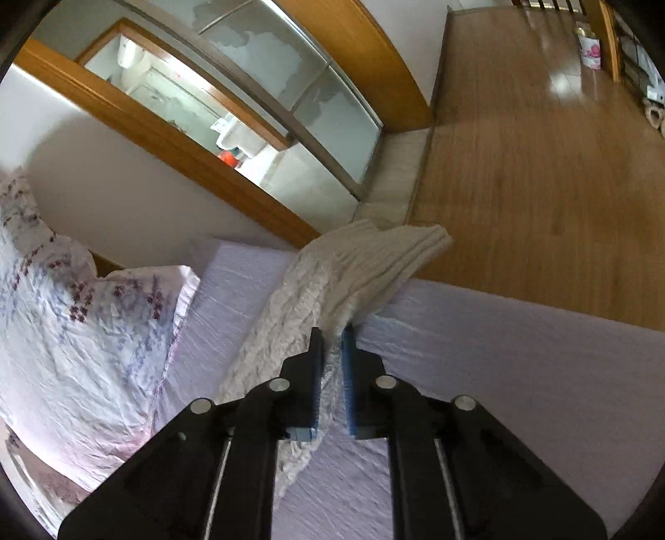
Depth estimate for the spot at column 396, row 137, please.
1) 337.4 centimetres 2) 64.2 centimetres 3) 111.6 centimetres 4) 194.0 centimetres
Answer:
3
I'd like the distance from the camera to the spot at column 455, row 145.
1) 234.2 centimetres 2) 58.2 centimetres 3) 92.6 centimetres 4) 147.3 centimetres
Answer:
3
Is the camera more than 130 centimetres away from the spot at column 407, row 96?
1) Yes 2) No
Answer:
2
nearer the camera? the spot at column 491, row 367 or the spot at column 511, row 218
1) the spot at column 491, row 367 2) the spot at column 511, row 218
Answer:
1
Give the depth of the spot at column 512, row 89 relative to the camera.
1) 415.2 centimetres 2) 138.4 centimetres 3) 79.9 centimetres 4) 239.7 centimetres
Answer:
3
